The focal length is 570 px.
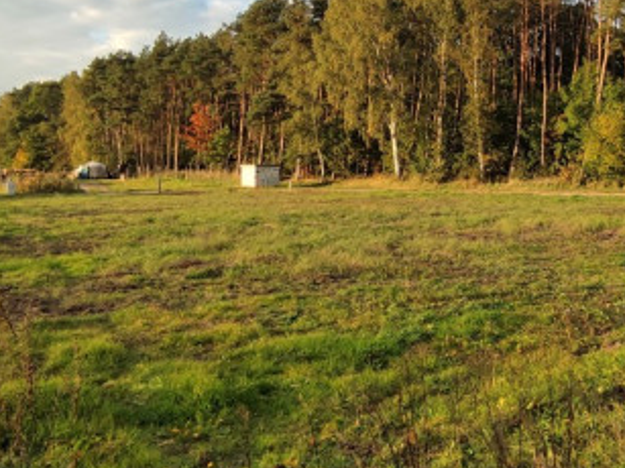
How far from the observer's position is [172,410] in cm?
503

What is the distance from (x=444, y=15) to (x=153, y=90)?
43.2 m

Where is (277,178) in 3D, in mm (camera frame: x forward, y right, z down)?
(46724, -2569, -4736)

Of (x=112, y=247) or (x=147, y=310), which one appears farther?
(x=112, y=247)

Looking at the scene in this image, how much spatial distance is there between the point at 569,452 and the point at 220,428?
2735mm

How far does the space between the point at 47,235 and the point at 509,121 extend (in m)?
31.8

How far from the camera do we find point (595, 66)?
113ft

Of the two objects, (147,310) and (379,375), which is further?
(147,310)

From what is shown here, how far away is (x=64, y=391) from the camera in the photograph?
5.34m

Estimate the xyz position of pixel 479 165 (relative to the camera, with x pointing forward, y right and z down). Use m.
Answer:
(37.11, 11.41, -4.67)

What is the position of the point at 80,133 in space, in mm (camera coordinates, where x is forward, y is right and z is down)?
(80707, -30816, -14121)

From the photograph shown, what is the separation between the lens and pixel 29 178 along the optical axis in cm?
4221

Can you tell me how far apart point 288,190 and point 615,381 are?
1416 inches

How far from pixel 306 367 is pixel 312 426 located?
1192 mm

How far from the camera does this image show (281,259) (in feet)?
38.7

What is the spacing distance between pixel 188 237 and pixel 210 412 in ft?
36.9

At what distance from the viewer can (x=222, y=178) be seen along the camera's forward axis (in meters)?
56.4

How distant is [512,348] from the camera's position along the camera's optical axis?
583 centimetres

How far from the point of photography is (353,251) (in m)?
12.1

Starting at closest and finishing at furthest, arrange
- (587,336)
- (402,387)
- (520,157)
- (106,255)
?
1. (402,387)
2. (587,336)
3. (106,255)
4. (520,157)

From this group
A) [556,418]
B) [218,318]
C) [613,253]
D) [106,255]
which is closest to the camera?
[556,418]

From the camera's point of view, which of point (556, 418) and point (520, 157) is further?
point (520, 157)

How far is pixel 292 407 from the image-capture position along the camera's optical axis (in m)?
4.93
